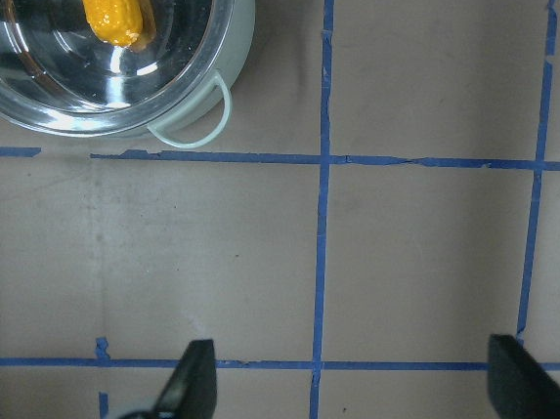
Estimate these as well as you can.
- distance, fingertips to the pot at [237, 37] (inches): 11.6
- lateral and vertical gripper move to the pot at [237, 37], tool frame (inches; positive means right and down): -3.1, -6.2
